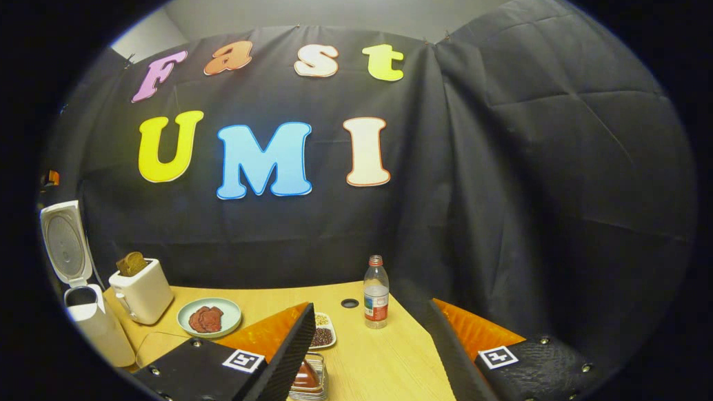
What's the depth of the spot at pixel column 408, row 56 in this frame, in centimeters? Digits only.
86.9
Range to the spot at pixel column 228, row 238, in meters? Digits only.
0.690
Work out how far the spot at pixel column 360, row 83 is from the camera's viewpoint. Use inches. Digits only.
32.1
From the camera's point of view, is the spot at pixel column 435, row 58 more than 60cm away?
Yes
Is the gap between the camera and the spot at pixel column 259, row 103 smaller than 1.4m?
Yes
